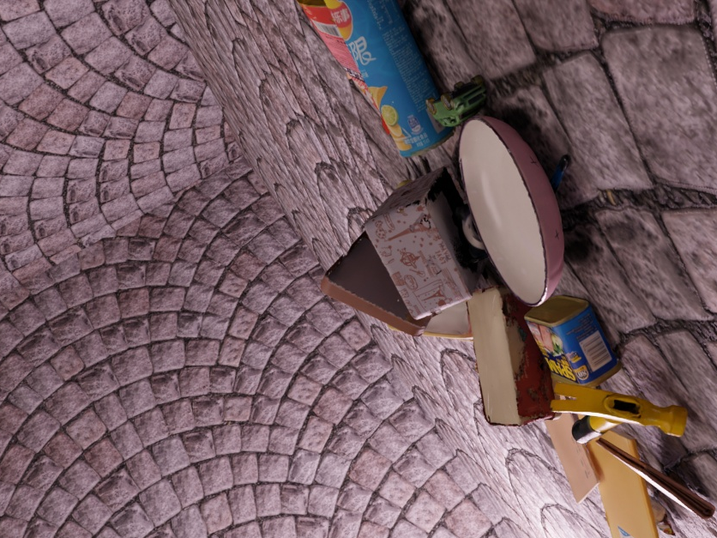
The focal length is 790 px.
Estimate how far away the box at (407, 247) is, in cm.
94.7
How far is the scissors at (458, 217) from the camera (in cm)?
113.5
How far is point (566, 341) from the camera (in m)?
0.84
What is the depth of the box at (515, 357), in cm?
94.4
